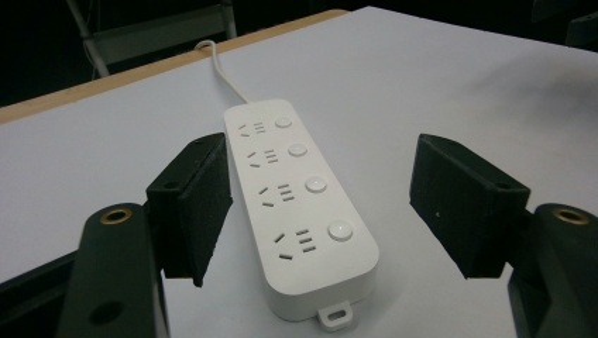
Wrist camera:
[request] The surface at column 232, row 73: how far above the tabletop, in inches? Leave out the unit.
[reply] 0.0
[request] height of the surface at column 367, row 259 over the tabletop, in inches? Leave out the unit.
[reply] 1.1
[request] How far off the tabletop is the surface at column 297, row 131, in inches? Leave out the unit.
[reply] 1.2
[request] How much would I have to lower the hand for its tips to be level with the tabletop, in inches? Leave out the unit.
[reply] 4.5
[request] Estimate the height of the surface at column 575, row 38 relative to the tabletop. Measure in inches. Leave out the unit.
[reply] 3.3
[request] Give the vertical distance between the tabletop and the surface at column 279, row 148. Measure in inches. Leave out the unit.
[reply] 1.1
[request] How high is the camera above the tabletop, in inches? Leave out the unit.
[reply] 7.2
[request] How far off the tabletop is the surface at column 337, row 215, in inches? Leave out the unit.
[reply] 1.1
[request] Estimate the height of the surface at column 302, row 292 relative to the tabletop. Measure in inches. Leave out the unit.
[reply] 1.1
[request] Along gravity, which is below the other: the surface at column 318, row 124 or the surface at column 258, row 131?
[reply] surface at column 318, row 124
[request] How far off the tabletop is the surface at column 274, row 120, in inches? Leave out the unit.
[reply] 1.2
